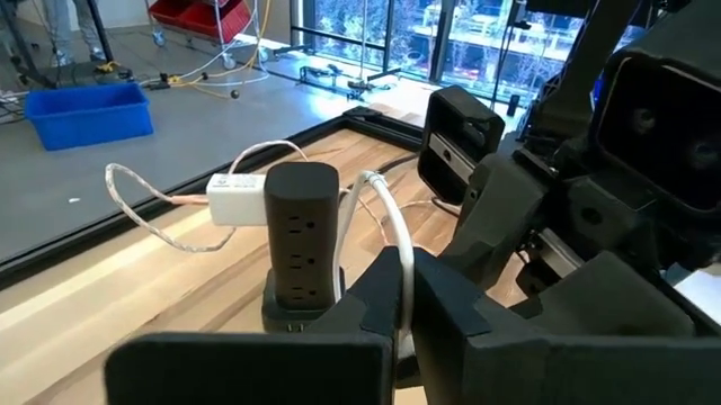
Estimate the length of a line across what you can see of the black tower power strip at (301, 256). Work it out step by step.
Real span ≈ 14.3 cm
Edge pixels: (301, 161), (301, 309)
Apparent span = 309 − 161 = 148 px
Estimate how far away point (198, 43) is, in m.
4.03
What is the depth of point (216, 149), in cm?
239.7
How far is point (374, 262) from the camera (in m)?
0.10
